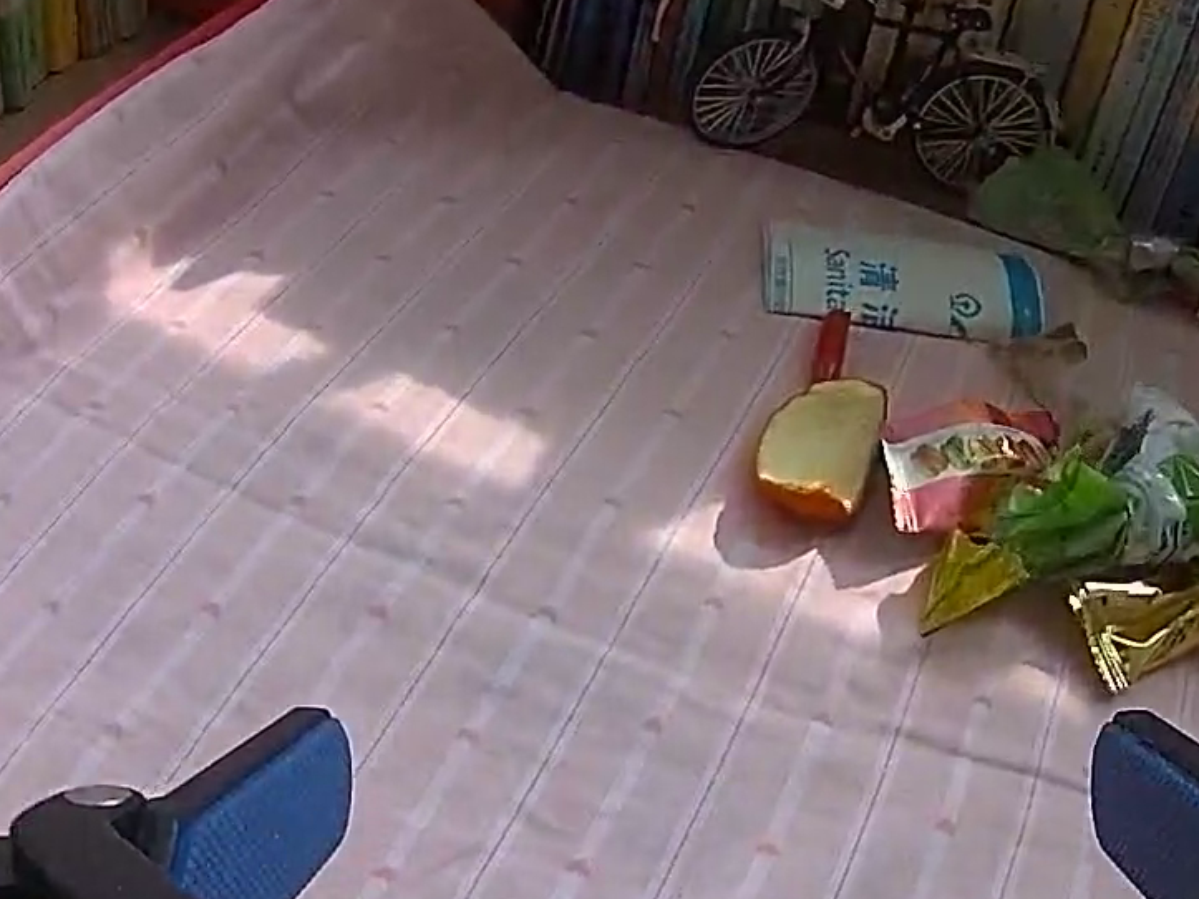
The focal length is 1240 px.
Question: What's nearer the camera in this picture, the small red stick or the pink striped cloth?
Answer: The pink striped cloth is nearer the lens.

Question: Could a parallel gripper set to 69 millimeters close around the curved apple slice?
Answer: yes

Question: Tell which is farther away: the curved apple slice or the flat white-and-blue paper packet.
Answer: That's the flat white-and-blue paper packet.

